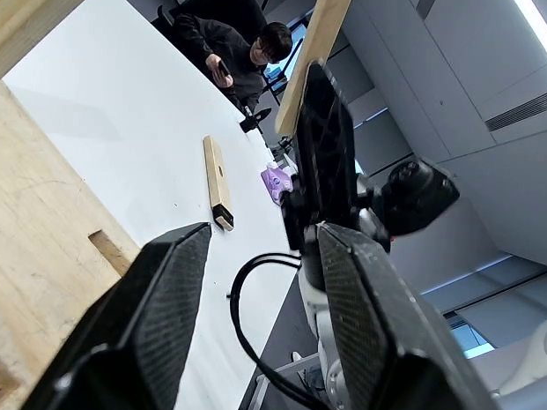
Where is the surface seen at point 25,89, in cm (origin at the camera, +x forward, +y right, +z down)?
(21.7, -20.2, -9.4)

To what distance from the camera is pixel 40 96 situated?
0.748 feet

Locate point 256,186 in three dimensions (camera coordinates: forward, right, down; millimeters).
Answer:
(797, -51, -55)

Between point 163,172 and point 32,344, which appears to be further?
point 163,172

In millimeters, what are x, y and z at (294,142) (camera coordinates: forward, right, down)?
(178, 14, -41)

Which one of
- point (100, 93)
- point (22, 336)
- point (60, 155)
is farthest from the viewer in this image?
point (100, 93)

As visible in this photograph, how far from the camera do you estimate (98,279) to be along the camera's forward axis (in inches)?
6.32

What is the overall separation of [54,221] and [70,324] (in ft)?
0.198

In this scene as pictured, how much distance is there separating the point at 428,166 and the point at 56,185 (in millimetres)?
250

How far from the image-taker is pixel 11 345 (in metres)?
0.120

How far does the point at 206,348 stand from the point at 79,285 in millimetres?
152

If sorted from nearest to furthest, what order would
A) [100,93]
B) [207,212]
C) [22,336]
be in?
1. [22,336]
2. [100,93]
3. [207,212]

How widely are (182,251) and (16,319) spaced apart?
0.377ft

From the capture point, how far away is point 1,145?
0.489 ft

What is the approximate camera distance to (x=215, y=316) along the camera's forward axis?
29.4cm

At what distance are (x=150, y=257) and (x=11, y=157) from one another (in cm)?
15.1

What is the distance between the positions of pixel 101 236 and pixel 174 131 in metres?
0.309

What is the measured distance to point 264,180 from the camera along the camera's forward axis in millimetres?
917

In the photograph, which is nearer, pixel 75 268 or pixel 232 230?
pixel 75 268

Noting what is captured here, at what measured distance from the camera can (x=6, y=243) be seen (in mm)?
126

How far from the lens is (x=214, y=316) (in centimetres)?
29.3

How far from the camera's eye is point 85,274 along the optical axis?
15.4 centimetres

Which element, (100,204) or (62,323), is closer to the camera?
(62,323)
